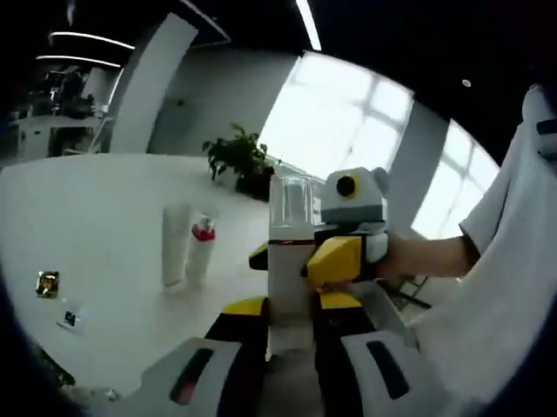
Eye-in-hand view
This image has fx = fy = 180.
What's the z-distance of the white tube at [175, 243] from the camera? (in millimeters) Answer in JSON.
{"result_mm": 241}
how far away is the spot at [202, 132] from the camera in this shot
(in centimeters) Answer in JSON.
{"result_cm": 262.2}
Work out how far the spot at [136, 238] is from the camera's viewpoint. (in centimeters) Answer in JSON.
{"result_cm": 34.8}
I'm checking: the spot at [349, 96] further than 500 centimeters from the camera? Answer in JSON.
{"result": false}
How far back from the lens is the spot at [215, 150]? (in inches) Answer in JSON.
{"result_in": 37.4}
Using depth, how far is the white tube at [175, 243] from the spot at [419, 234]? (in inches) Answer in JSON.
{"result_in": 114.4}
